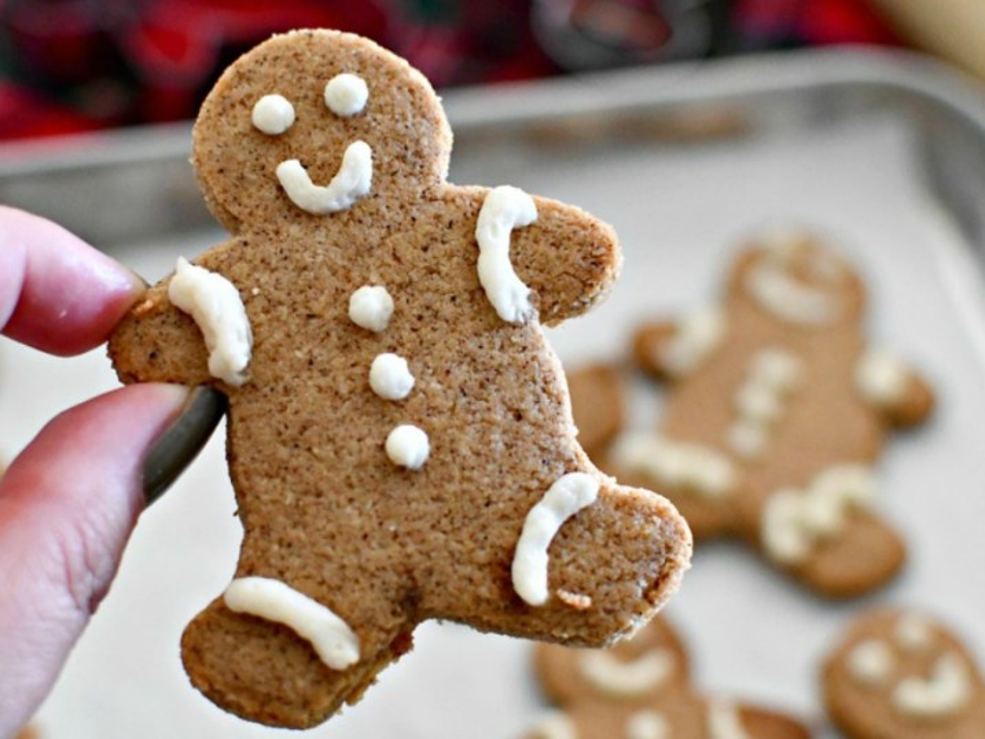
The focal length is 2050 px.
Need depth of the icing squiggle on arm @ 497,253 from the camera. (Unit: millimetres) A rough figure will do.
The camera is 265mm from the icing squiggle on arm @ 497,253.
I want the one farther from the camera, the cookie with icing face @ 386,392 or the blurred gingerbread cookie @ 779,415.
The blurred gingerbread cookie is farther.
What depth does the camera see the spot at pixel 855,364 at in millimetres? A rough figure will do.
The depth is 447mm.
What is the true 3D distance from the spot at pixel 855,364 to the cookie with icing face @ 386,392 in millimetres? A rough figure will do.
I get 212mm.
I'd like the distance from the camera to the spot at pixel 117,496. (Unit: millimetres) A rough figure will do.
I'd estimate 266mm.
